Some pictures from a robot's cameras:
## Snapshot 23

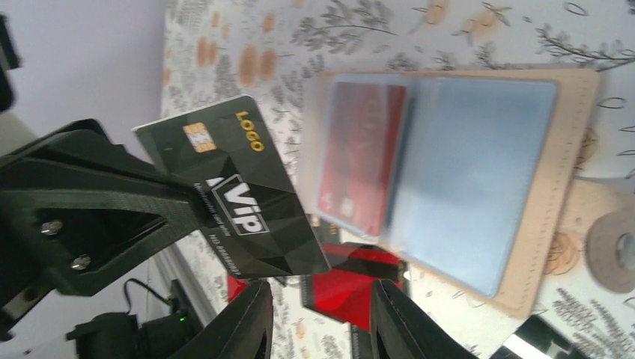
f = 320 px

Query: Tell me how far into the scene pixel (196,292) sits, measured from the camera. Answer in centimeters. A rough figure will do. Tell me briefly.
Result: 50 cm.
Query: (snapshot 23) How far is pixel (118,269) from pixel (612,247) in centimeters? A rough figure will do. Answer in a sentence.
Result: My estimate is 20 cm.
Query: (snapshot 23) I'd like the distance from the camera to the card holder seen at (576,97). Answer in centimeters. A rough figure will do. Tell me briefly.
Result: Somewhere near 12 cm.
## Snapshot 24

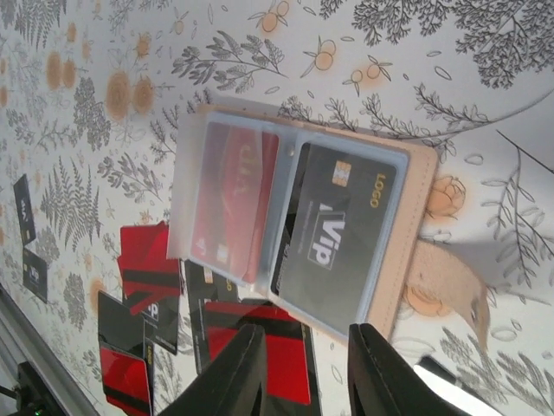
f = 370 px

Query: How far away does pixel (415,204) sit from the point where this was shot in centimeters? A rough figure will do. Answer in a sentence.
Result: It's roughly 16 cm from the lens.
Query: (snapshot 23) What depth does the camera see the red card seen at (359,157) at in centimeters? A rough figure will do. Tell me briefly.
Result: Estimated at 19 cm.
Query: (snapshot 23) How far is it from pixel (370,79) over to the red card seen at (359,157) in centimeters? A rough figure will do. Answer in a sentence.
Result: I'd say 5 cm.
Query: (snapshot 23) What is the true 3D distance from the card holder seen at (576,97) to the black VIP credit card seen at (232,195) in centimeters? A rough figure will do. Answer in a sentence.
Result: It comes to 14 cm.
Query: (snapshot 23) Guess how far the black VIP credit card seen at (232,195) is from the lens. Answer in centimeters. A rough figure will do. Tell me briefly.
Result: About 13 cm from the camera.
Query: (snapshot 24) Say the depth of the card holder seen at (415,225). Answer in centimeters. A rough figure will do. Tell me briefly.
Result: Somewhere near 16 cm.
